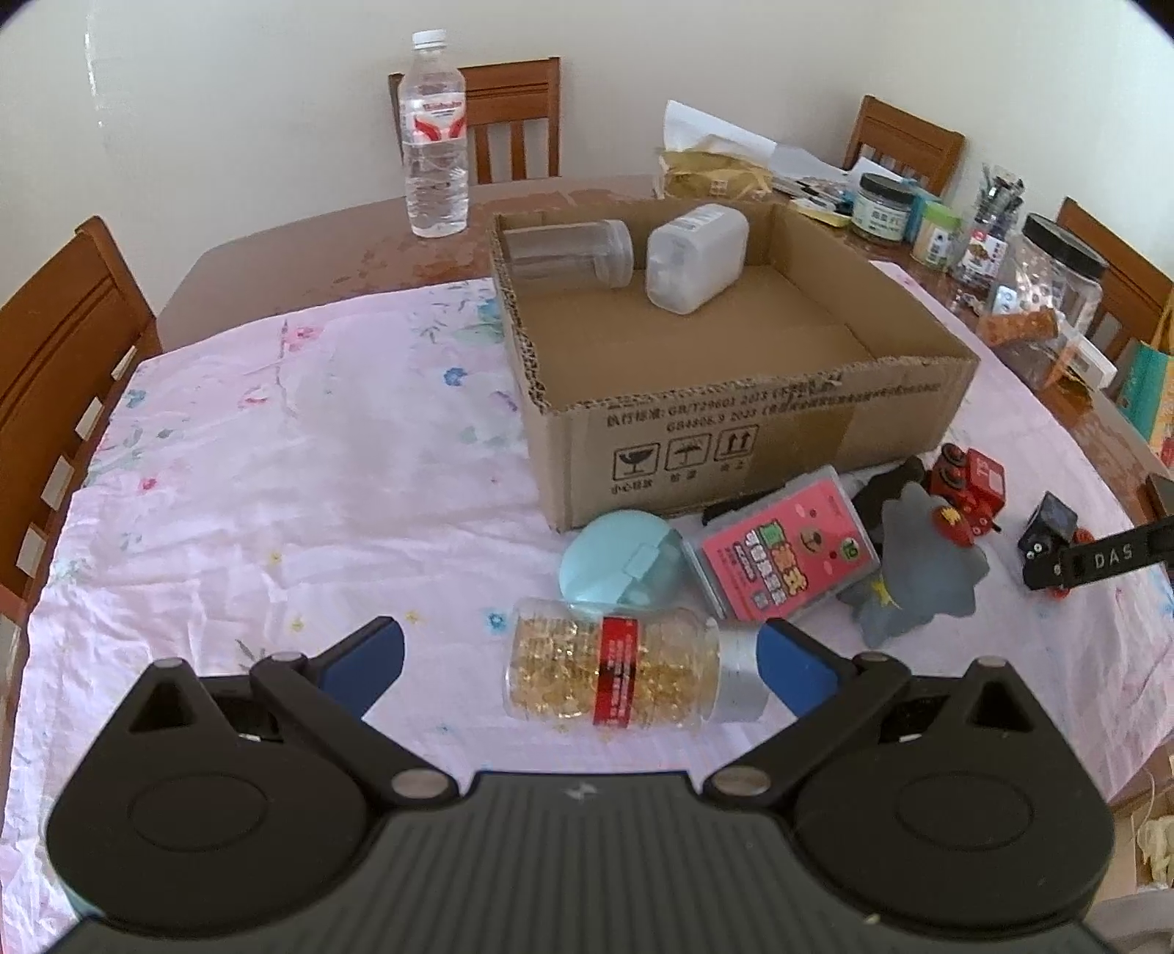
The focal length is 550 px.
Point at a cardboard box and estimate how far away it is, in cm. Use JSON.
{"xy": [734, 448], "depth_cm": 23.9}
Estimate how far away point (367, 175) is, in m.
1.05
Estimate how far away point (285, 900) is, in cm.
3.6
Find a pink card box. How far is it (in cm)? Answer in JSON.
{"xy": [785, 553], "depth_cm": 22.5}
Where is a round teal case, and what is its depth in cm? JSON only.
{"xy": [621, 561], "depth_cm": 22.2}
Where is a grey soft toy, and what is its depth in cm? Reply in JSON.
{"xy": [920, 573], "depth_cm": 18.4}
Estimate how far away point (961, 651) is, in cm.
21.1
